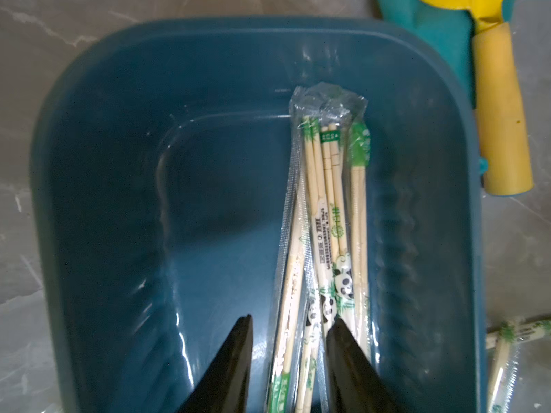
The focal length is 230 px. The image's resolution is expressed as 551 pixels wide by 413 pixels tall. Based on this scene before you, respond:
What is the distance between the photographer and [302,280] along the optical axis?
154 millimetres

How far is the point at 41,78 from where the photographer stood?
0.131 metres

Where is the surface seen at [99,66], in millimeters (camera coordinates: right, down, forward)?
(-57, -43, 77)

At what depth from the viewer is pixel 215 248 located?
0.148 m

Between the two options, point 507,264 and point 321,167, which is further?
point 507,264

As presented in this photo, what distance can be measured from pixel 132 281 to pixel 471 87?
0.232m

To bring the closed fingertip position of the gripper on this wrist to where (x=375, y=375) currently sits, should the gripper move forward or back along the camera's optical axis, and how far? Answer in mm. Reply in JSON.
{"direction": "back", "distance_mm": 31}

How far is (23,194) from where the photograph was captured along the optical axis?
0.135m

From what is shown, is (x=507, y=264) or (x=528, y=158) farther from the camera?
(x=507, y=264)

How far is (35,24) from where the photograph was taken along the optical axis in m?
0.129

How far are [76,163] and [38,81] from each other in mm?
91

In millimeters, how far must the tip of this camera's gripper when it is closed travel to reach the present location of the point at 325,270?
57

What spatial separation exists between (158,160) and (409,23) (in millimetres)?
169

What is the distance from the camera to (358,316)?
0.151 metres

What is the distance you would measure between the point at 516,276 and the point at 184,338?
0.825 ft

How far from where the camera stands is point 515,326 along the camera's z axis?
6.97 inches

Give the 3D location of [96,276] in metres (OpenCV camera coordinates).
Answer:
(-0.071, 0.026, 0.096)

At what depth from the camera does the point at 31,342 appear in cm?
14.1

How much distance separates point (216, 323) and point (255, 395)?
0.055 m

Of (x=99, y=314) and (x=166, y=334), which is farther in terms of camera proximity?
(x=166, y=334)

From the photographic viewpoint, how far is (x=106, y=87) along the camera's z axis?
83 mm

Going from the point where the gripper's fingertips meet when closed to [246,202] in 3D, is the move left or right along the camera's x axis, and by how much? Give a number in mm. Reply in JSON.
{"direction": "left", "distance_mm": 23}

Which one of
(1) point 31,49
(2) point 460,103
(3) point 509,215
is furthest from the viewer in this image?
(3) point 509,215

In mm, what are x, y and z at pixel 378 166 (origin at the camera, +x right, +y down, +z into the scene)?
(68, -25, 148)

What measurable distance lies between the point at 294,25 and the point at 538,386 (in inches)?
12.31

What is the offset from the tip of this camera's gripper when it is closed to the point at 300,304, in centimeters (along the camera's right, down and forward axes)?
(1.3, 1.3, 6.0)

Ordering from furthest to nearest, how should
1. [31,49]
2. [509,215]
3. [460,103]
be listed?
1. [509,215]
2. [31,49]
3. [460,103]
